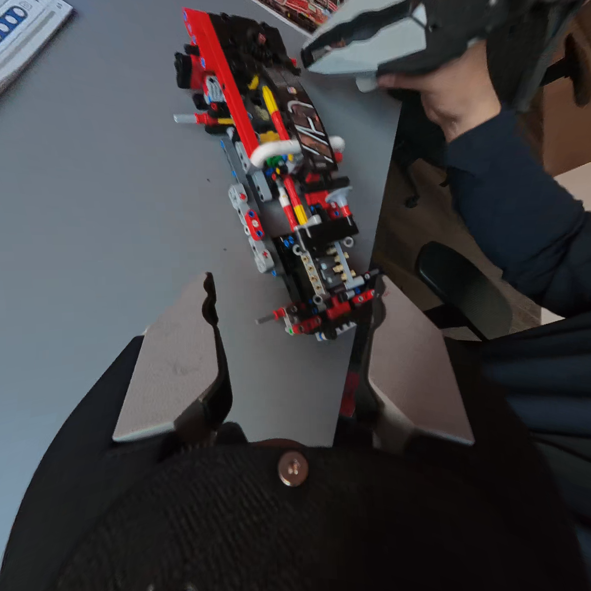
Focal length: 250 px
Is pixel (445, 250) more than 72 cm from where the picture was taken? (yes/no) no
At what distance from the camera does pixel (99, 278) appear? Round it. 16 cm
i need the depth for pixel (115, 332)
Round it. 16 cm
